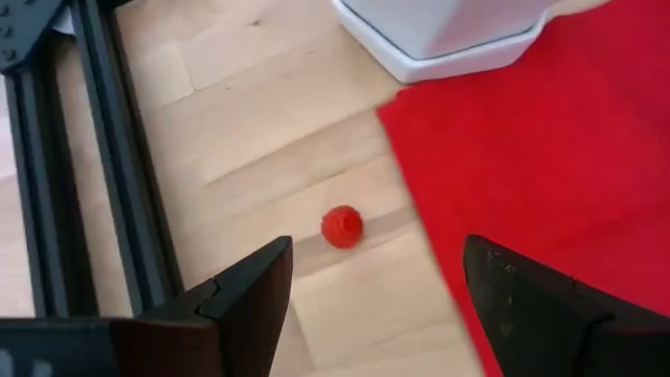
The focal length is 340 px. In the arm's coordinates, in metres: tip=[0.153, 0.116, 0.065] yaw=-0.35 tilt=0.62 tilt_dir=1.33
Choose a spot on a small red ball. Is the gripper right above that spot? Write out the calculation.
Small red ball: at (342, 226)
Spot straight below the gripper: (368, 264)
Error right in the picture ≈ -0.013 m
Error up in the picture ≈ 0.018 m
Picture right, in the arm's axes = (cos(yaw), sin(yaw)) = (cos(-0.35), sin(-0.35)) = (0.939, -0.343)
Picture up, in the arm's axes = (-sin(yaw), cos(yaw)) = (0.343, 0.939)
Move = error right · picture right + error up · picture up = -0.013 · (0.939, -0.343) + 0.018 · (0.343, 0.939) = (-0.006, 0.021) m
New position = tip + move = (0.153, 0.116) + (-0.006, 0.021) = (0.147, 0.137) m
Length of the move = √((-0.006)² + 0.021²) = 0.022 m
Lined up (within 0.02 m)? 0.022 ≥ 0.02, so no
